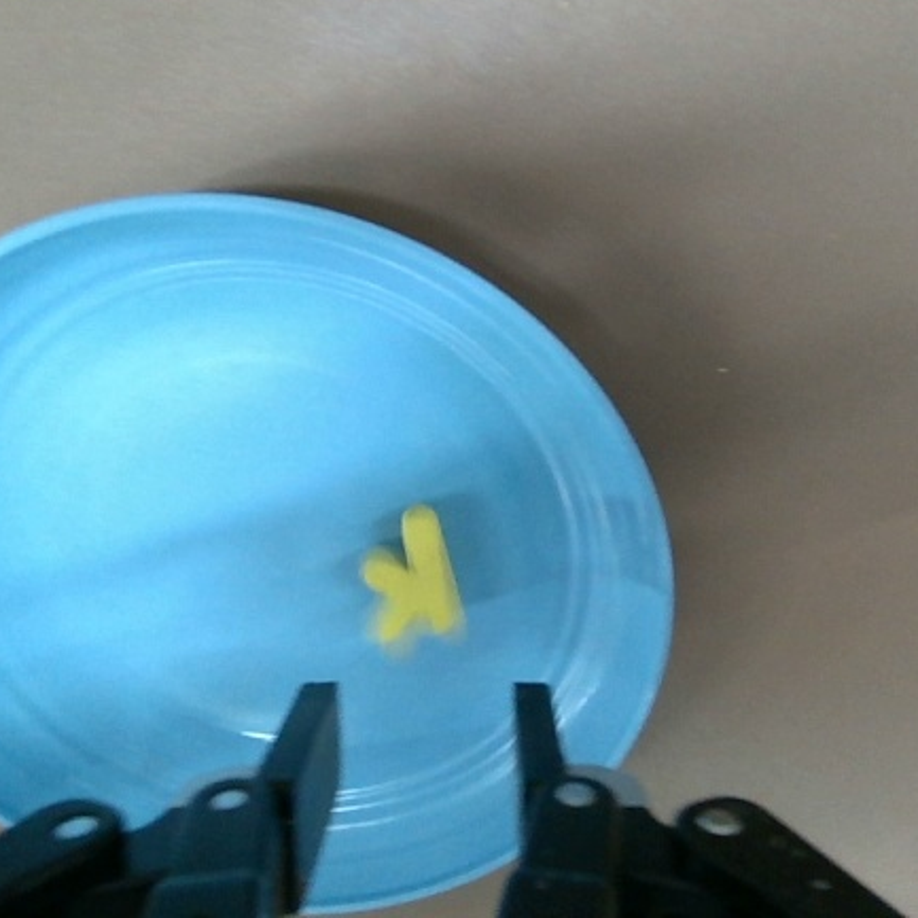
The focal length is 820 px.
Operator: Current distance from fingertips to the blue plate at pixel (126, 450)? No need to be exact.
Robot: Distance is 10 cm.
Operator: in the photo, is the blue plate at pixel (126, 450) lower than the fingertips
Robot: No.
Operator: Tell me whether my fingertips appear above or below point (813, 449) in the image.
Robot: In the image, the fingertips are below point (813, 449).
